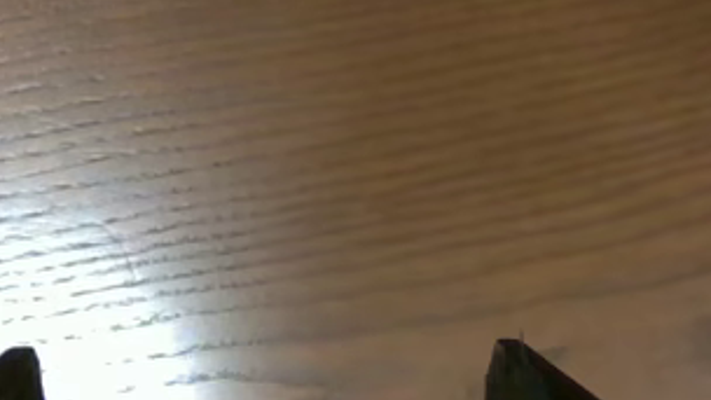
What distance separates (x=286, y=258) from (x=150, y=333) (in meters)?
0.044

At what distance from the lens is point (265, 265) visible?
217 mm

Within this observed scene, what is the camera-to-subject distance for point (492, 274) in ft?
0.783

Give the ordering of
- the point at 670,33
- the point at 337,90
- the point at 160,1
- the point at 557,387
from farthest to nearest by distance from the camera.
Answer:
the point at 670,33, the point at 337,90, the point at 160,1, the point at 557,387

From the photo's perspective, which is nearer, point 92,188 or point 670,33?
point 92,188

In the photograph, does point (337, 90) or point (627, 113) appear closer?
point (337, 90)

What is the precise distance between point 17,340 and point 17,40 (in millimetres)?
83

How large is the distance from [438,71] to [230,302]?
8.8 centimetres

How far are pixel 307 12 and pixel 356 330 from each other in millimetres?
95

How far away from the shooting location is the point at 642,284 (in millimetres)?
255

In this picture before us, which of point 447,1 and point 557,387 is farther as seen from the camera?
point 447,1

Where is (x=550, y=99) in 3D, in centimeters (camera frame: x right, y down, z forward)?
(5.5, -3.0, 22.6)

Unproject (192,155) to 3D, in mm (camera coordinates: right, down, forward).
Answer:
(-44, -12, 201)

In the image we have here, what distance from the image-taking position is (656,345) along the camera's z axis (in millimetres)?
264

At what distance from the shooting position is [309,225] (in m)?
0.217

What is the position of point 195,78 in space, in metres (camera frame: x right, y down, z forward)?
(-0.042, -0.032, 0.194)

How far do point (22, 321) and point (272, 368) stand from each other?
0.239ft

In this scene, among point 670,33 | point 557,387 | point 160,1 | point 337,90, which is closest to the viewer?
point 557,387

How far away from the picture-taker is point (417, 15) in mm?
206

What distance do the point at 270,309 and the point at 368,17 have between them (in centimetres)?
8.7

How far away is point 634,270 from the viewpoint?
0.253 meters

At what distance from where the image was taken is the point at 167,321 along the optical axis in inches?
8.42

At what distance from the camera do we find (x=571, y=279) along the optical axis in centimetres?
24.7
